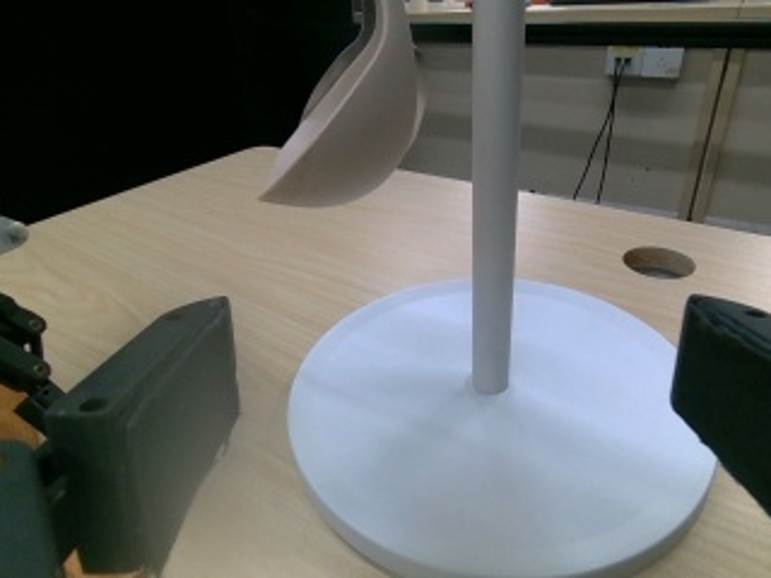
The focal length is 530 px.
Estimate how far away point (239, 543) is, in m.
0.212
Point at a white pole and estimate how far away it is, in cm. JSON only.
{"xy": [497, 27], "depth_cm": 18.0}
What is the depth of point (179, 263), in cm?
43.9
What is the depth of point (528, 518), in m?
0.203
